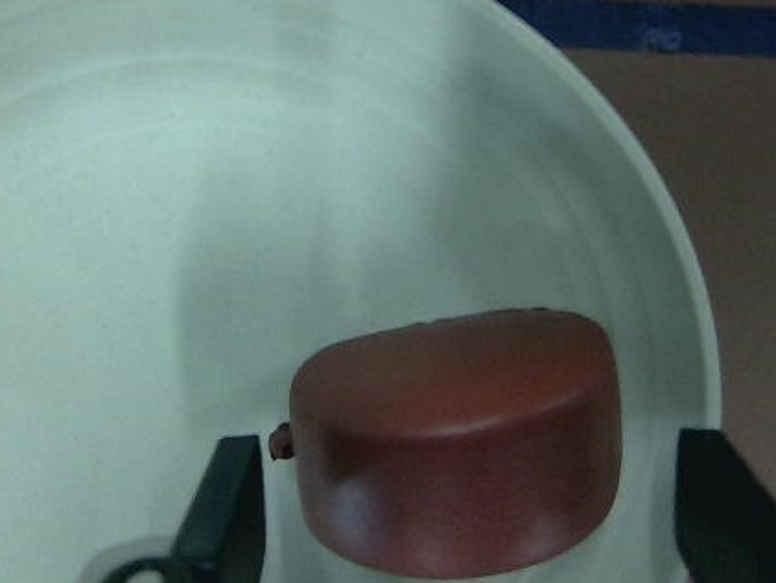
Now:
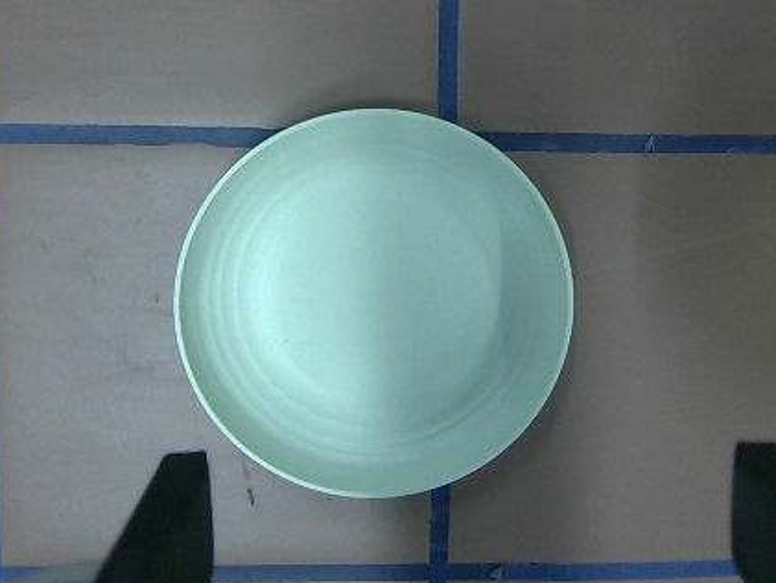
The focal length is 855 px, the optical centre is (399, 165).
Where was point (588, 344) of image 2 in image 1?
hidden
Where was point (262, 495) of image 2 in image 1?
out of view
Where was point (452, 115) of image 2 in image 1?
out of view
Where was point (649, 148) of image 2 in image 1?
out of view
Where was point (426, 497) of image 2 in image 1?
out of view
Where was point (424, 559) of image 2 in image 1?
out of view
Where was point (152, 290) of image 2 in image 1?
out of view
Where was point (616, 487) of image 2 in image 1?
out of view
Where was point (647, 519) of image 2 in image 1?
out of view
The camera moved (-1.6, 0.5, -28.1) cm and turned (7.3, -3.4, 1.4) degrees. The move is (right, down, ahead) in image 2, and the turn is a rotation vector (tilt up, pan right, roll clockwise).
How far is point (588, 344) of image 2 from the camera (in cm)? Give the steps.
Same point in image 1: hidden, so can't triangulate
Depth by eye ≈ 46.4 cm
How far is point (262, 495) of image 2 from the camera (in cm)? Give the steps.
Same point in image 1: out of view, so can't triangulate
Depth by eye ≈ 46.4 cm
